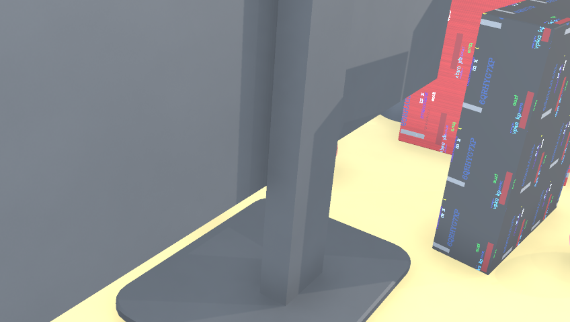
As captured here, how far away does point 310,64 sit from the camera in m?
0.39

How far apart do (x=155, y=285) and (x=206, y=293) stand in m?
0.04

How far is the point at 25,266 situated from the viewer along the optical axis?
0.931 ft

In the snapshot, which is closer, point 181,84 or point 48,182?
point 48,182

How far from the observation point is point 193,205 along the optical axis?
1.247 feet

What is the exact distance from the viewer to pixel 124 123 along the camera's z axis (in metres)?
0.31

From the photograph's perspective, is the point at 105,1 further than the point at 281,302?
No

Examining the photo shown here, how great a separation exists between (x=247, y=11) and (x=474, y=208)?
0.942ft

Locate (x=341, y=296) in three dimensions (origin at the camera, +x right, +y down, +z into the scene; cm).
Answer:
(4.5, 10.9, 49.2)

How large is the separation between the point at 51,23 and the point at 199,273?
294mm

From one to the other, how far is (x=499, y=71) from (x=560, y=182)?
21.4 centimetres

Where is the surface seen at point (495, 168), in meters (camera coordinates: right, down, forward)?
(0.176, 0.006, 0.513)

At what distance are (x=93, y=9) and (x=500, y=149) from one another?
0.35 m

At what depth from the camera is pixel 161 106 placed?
1.075 ft

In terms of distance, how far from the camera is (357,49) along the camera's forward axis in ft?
1.66

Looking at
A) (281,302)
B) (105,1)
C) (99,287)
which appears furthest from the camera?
(281,302)

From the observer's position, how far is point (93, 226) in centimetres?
31.3

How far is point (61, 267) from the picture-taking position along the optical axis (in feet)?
0.99

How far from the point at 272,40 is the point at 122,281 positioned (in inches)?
9.61

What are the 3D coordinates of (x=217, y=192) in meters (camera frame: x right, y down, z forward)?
(-0.044, 0.020, 0.397)

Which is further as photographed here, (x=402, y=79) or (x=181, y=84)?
(x=402, y=79)

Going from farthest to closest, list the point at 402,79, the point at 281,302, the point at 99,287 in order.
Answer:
1. the point at 402,79
2. the point at 281,302
3. the point at 99,287

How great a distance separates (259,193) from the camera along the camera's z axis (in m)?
0.65
